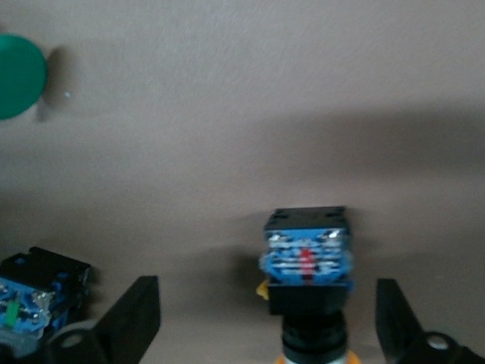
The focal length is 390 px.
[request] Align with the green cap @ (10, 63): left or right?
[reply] Left.
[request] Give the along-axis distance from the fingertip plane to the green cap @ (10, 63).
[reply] Approx. 6 millimeters.
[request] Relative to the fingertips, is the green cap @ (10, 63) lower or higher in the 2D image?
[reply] Higher.
